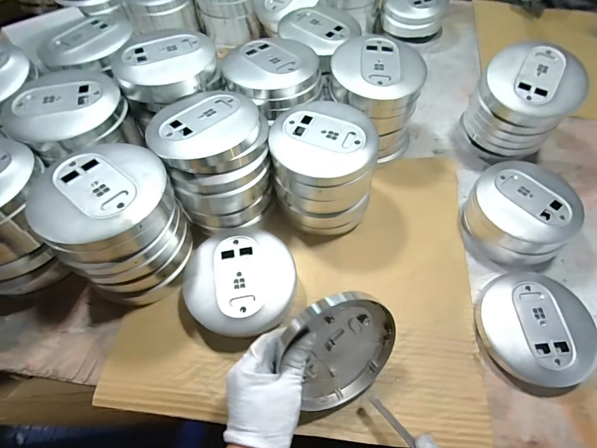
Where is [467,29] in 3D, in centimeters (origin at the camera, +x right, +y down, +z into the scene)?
(39.5, -45.4, 80.1)

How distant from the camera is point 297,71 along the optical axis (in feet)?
1.555

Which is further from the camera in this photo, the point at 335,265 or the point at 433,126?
the point at 433,126

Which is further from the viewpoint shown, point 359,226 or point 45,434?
point 45,434

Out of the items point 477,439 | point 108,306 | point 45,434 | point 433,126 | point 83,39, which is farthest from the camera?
point 45,434

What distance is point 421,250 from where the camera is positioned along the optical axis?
50.2 cm

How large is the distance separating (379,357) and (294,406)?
12.4 cm

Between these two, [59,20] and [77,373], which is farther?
[59,20]

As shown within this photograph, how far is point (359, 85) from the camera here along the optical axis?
48.1cm

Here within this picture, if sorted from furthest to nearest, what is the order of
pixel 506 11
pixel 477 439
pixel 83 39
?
pixel 506 11
pixel 83 39
pixel 477 439

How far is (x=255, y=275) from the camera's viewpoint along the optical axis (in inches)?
16.92

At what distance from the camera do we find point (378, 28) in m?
0.809

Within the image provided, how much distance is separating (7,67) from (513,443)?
0.784m

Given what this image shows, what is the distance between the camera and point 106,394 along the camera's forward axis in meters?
0.414

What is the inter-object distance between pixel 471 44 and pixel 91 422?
1.134 m

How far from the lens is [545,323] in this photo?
1.344 ft

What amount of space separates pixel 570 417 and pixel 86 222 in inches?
22.28

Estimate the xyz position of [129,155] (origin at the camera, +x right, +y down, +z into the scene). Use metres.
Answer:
(-0.189, -0.077, 0.403)

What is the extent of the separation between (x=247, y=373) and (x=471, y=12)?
37.34 inches

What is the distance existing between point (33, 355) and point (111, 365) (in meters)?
0.095

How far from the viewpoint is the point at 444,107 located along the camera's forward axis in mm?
667

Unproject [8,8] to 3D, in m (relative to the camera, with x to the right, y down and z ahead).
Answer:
(-0.584, -0.434, 0.736)

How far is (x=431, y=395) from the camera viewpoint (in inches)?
15.78
